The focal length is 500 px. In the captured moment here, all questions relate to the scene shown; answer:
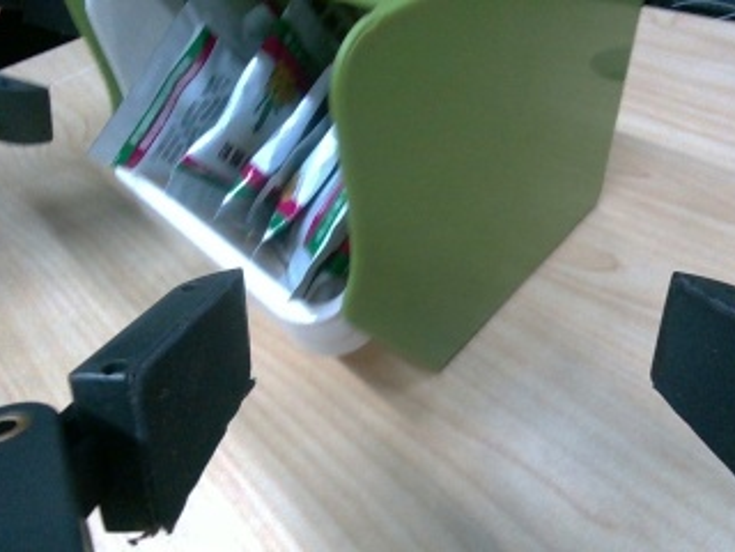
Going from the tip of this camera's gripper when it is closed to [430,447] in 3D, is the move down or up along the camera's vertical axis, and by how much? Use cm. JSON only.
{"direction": "down", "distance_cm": 5.1}

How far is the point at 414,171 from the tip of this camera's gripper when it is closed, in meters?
0.031

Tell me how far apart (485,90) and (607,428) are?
115mm

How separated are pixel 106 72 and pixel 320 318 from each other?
0.133 m

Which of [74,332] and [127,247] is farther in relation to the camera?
[127,247]

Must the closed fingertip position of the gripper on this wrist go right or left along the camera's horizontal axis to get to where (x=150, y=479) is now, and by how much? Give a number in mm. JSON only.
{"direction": "left", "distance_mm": 44}

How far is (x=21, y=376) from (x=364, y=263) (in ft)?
0.595

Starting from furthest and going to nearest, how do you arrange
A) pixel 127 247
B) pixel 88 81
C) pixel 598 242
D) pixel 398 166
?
1. pixel 88 81
2. pixel 127 247
3. pixel 598 242
4. pixel 398 166

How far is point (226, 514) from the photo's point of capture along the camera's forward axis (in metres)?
0.164

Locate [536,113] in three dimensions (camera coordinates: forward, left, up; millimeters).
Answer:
(145, -50, 48)

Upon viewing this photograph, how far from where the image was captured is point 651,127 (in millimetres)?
260

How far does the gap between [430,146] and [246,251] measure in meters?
0.069

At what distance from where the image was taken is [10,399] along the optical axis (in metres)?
0.211

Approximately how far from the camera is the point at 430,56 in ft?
0.332

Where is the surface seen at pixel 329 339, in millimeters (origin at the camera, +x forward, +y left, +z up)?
(136, 10, -17)

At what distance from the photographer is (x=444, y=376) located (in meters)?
0.184

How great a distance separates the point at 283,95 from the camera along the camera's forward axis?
0.175 metres

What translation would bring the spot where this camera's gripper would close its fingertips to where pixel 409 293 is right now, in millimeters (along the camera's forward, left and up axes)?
(29, 4, 2)

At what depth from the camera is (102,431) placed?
0.210 feet

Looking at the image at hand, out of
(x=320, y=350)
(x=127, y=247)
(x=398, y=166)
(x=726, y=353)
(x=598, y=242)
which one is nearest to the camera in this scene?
(x=726, y=353)

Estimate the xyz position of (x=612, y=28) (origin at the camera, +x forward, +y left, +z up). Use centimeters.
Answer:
(15.6, -7.9, 8.0)

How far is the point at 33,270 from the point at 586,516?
0.275 m

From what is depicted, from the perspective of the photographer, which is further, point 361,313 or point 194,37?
point 194,37

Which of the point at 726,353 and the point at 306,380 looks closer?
the point at 726,353

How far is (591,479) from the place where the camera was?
150mm

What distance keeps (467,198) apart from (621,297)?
9.6cm

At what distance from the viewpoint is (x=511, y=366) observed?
0.594ft
